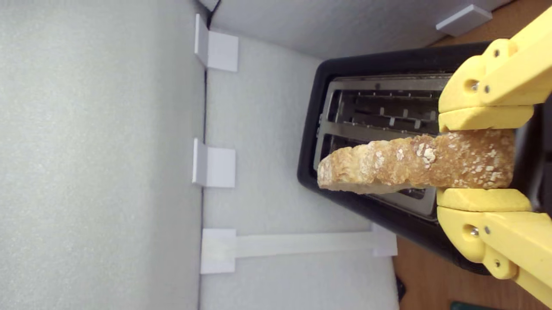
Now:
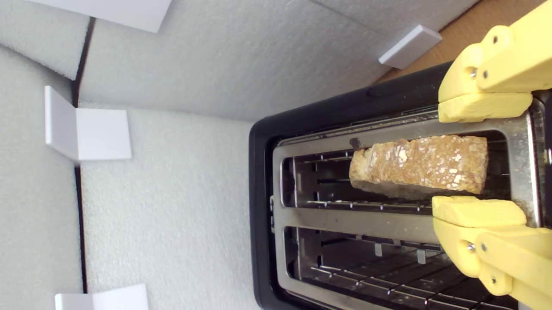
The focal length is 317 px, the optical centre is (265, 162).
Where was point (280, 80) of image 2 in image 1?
[352, 30]
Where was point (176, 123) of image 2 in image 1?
[268, 51]
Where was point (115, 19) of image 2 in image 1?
out of view
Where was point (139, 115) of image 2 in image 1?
[246, 42]
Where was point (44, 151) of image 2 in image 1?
[193, 57]
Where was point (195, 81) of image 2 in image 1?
[288, 22]
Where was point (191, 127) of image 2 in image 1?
[278, 56]
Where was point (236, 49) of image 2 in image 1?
[321, 4]
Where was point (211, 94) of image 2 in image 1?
[297, 33]
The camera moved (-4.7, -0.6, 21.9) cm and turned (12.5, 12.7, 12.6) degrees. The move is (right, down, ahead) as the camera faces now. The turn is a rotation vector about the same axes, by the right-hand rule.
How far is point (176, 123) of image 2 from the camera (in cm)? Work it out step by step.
Match in image 1: (268, 51)
Lens distortion: small
Without the rotation = (268, 51) rotated by (-12.5, -12.7, -12.6) degrees = (182, 131)
Parallax in y = 131 − 123 = 8 px, too small to triangulate
Depth ≈ 51.4 cm
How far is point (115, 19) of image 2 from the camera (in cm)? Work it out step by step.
Match in image 1: out of view, so can't triangulate
Depth ≈ 34.5 cm
